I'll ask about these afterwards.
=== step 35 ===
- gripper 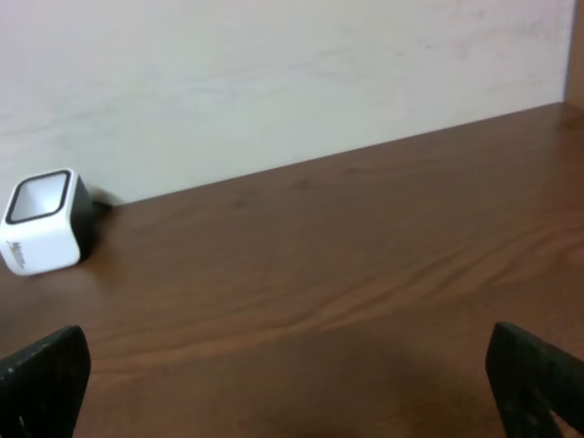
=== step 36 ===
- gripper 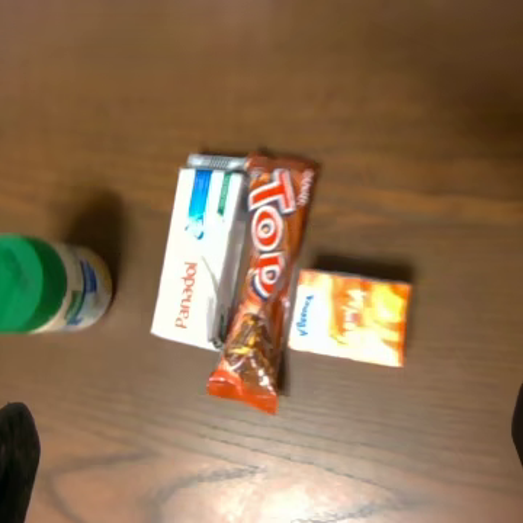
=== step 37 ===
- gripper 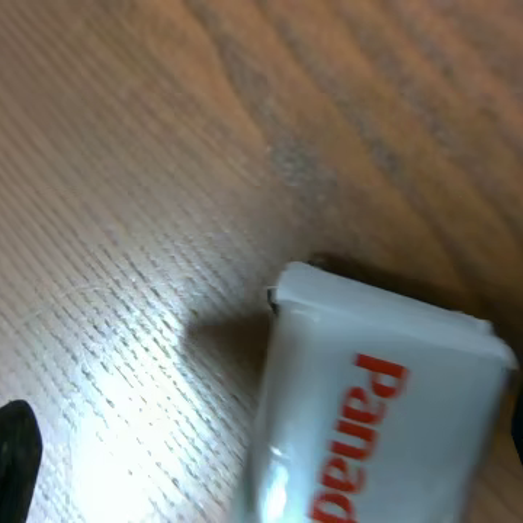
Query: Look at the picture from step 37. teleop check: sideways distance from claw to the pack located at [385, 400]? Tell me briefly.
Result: Roughly 2.4 cm right for the pack located at [385, 400].
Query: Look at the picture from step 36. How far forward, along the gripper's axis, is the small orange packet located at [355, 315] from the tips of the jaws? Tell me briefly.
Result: Looks like 18.8 cm.
